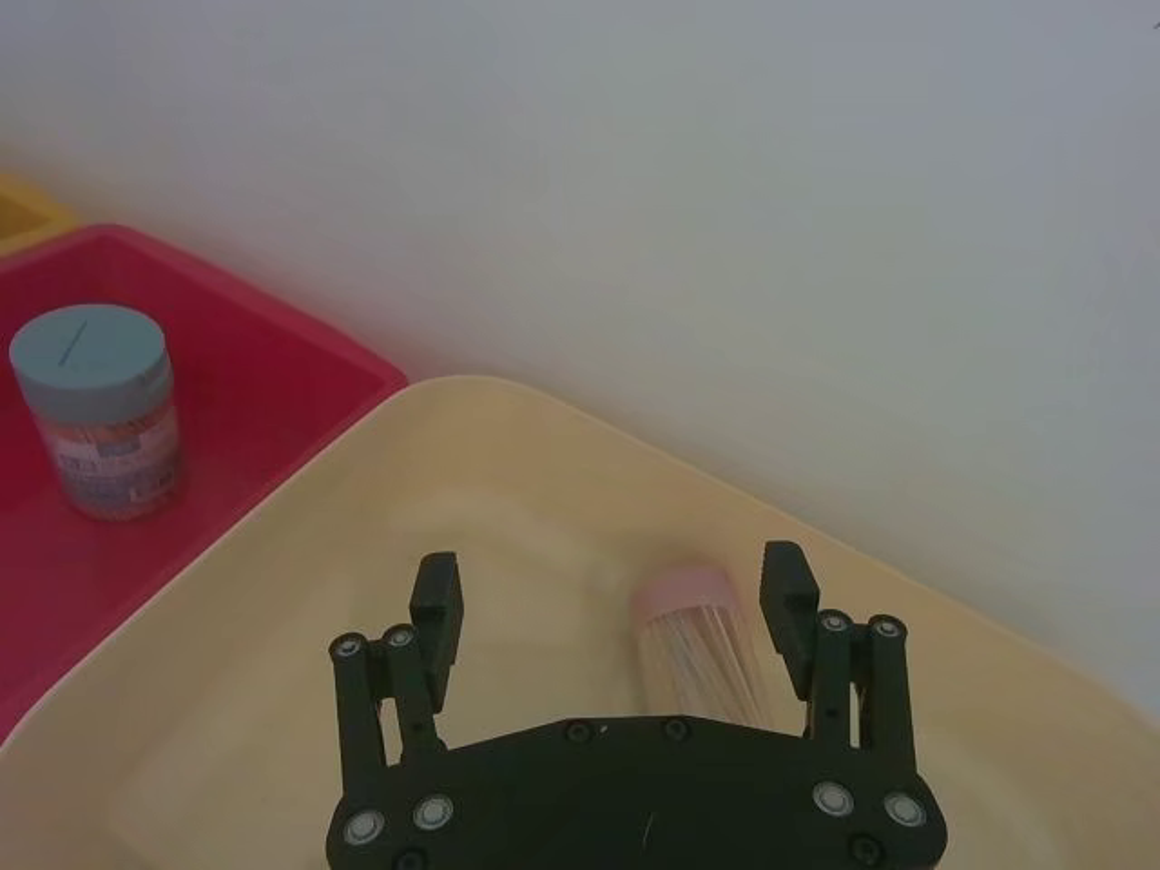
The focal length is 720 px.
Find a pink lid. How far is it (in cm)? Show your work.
Pixel: (686, 589)
Edge pixels: (633, 600), (731, 583)
Apparent size = sqrt((731 - 633)^2 + (600 - 583)^2) = 99 px
True size ≈ 4.5 cm
Depth = focal length * true size / apparent size = 720 * 4.5 / 99 = 32.7 cm
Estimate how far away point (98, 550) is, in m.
0.287
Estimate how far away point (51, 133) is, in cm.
36.3
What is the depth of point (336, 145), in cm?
30.5
